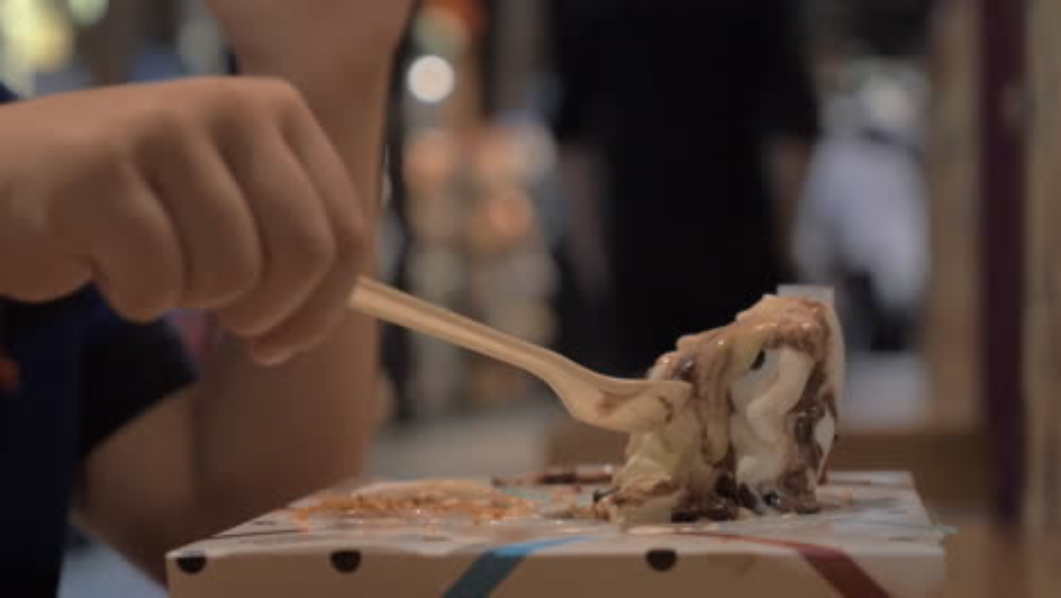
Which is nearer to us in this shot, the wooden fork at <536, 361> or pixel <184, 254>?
Pixel <184, 254>.
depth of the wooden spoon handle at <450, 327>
76.0 centimeters.
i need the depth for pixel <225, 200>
67.3 centimeters.
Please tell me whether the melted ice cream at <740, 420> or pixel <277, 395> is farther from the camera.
Pixel <277, 395>.
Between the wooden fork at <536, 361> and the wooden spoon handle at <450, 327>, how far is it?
4.7 centimeters.
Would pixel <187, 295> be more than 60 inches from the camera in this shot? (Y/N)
N.
